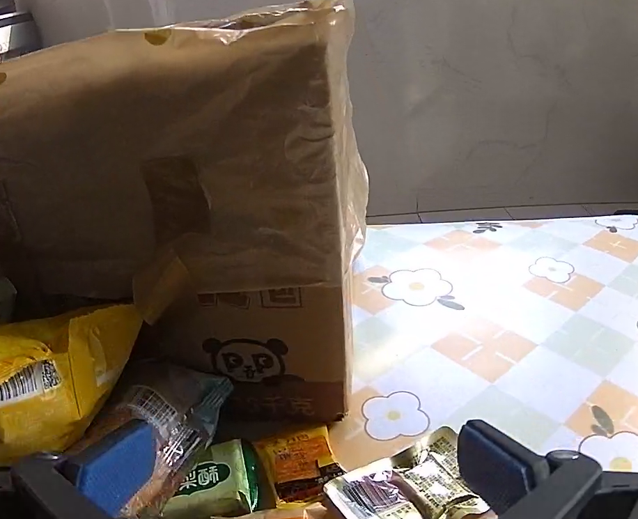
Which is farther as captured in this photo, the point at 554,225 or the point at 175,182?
the point at 554,225

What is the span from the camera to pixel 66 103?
0.201 metres

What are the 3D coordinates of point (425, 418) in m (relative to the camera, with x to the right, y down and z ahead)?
(0.063, 0.092, 0.289)

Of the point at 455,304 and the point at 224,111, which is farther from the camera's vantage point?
the point at 455,304

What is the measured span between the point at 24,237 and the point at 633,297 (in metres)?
0.435

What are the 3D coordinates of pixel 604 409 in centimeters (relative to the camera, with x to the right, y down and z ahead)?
(17.6, 8.9, 27.4)

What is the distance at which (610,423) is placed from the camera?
0.263 m

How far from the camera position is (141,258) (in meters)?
0.240

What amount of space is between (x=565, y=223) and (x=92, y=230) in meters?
0.447

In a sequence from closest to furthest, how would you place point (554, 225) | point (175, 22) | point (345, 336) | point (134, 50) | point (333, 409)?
1. point (134, 50)
2. point (345, 336)
3. point (333, 409)
4. point (554, 225)
5. point (175, 22)

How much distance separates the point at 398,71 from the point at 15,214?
1360 mm

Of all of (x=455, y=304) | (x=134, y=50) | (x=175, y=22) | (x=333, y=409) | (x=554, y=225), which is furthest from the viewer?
(x=175, y=22)

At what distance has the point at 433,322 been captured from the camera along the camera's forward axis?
371 millimetres

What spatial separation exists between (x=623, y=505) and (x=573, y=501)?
0.058ft

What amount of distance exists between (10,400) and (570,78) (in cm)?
168.1

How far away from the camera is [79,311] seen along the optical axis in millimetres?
217

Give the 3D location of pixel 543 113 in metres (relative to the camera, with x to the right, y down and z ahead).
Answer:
(0.709, -0.471, 1.492)

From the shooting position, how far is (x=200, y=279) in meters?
0.244

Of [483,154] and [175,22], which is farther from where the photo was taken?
[483,154]

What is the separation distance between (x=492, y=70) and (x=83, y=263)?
1.462 metres

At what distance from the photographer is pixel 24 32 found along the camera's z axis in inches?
46.98

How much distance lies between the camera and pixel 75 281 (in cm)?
25.0

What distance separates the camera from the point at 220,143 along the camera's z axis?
21.0 centimetres
